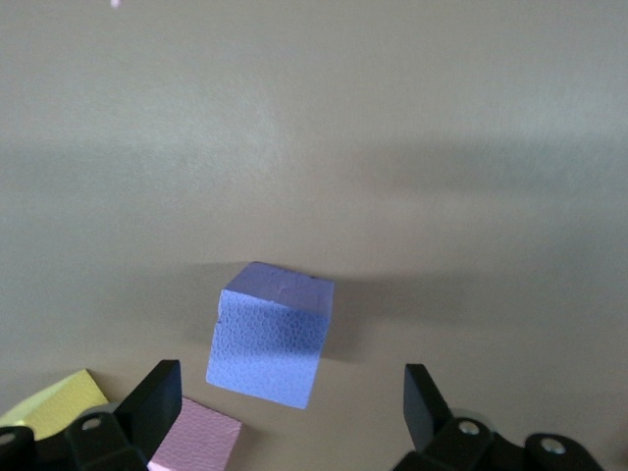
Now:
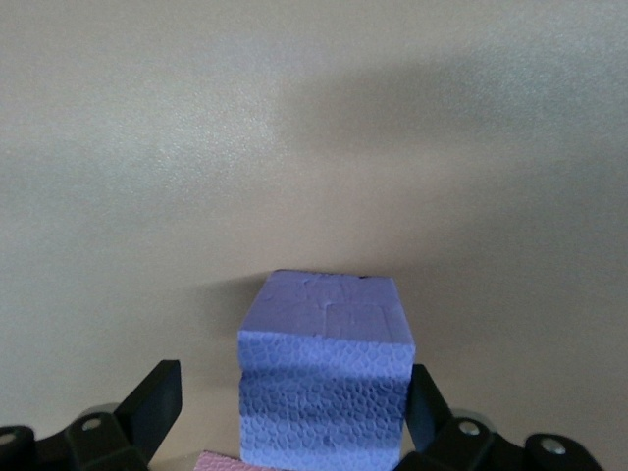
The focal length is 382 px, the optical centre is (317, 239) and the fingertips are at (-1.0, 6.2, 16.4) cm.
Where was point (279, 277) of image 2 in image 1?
[254, 266]
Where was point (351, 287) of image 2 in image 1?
[303, 282]
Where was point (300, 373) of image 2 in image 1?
[255, 324]
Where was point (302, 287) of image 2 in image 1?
[269, 275]
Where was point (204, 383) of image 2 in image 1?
[183, 337]
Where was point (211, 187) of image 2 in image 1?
[218, 196]
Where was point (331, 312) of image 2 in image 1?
[284, 292]
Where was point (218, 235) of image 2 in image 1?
[216, 230]
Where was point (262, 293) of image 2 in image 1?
[241, 273]
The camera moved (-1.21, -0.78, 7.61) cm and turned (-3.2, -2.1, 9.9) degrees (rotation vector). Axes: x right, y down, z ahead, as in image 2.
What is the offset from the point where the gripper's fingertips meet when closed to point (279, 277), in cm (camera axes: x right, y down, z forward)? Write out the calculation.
In image 1: (254, 266)
Lens distortion: small
Corrected for the turn = (254, 266) rotated by (3.2, 2.1, -9.9) degrees = (272, 254)
Disparity in y = 254 - 277 = -23 px
Pixels from centre = 254 - 239 = 15 px
Depth = (focal length · move down - pixels from centre · move ahead) / disparity = (382 · (-0.78) - 15 · 7.61) / (-23) = (-297.96 - 114.15) / (-23) = -412.11 / (-23) = 17.9 cm
Right of the camera = (x - centre x) · depth / focal length = (279 - 317) · 17.9 / 382 = -1.8 cm
Down from the camera = (y - centre y) · depth / focal length = (277 - 239) · 17.9 / 382 = 1.8 cm
Offset = (right, down, depth) - fingertips = (-1.8, 1.8, 17.9) - (-1.0, 6.2, 16.4) = (-0.8, -4.4, 1.5) cm
Between the fingers? no
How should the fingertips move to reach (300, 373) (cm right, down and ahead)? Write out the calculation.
In image 1: (255, 324)
Lens distortion: small
Corrected for the turn = (255, 324) rotated by (3.2, 2.1, -9.9) degrees = (283, 310)
Disparity in y = 310 - 373 = -63 px
Pixels from centre = 310 - 239 = 71 px
Depth = (focal length · move down - pixels from centre · move ahead) / disparity = (382 · (-0.78) - 71 · 7.61) / (-63) = (-297.96 - 540.31) / (-63) = -838.27 / (-63) = 13.3 cm
Right of the camera = (x - centre x) · depth / focal length = (300 - 317) · 13.3 / 382 = -0.6 cm
Down from the camera = (y - centre y) · depth / focal length = (373 - 239) · 13.3 / 382 = 4.7 cm
Offset = (right, down, depth) - fingertips = (-0.6, 4.7, 13.3) - (-1.0, 6.2, 16.4) = (0.4, -1.5, -3.1) cm
Between the fingers? maybe
